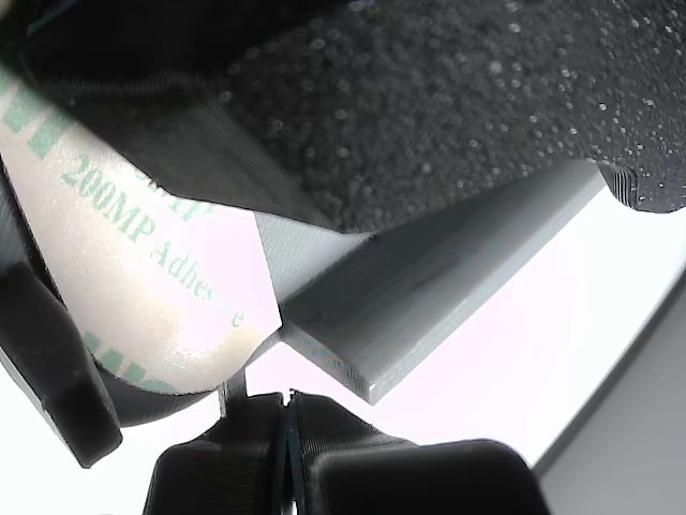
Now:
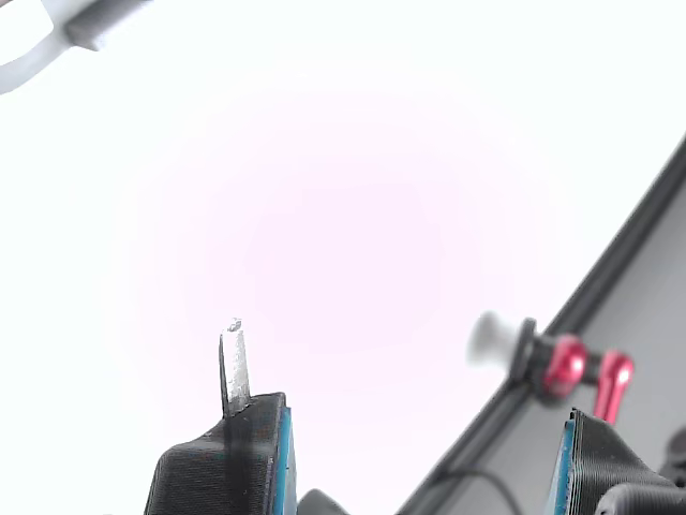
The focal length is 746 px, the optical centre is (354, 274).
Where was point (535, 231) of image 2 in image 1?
[524, 434]
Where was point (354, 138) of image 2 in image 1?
[435, 368]
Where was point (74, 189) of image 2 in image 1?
[154, 438]
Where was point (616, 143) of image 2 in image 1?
[608, 342]
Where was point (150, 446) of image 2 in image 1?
out of view
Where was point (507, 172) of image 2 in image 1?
[528, 384]
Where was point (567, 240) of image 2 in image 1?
[541, 437]
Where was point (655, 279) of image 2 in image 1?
[594, 465]
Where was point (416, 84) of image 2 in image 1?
[502, 307]
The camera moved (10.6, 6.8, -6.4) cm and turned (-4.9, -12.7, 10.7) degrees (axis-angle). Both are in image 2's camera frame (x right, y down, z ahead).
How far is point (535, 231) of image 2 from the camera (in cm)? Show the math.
Same point in image 1: (524, 434)
Lens distortion: too large to triangulate
Depth by eye ≈ 51.9 cm
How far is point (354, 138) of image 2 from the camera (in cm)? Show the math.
Same point in image 1: (435, 368)
Lens distortion: small
Without the rotation = (435, 368) rotated by (4.9, 12.7, -10.7) degrees = (619, 274)
Disparity in x = 619 - 354 = 265 px
Pixels from centre = 619 - 354 = 265 px
Depth = (focal length · move right - pixels from centre · move ahead) / disparity = (746 · 10.6 - 265 · (-6.4)) / 265 = (7907.6 - (-1696)) / 265 = 9603.6 / 265 = 36.2 cm
